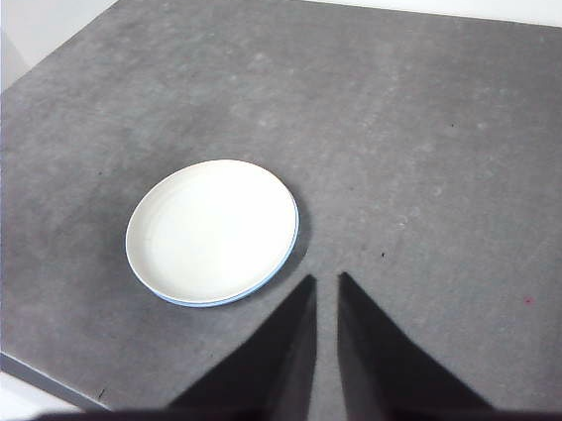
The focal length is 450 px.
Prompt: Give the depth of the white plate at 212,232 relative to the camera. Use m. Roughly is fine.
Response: Roughly 0.56 meters.

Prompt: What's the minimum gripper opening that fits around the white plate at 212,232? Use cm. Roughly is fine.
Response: About 20 centimeters, judging by the image.

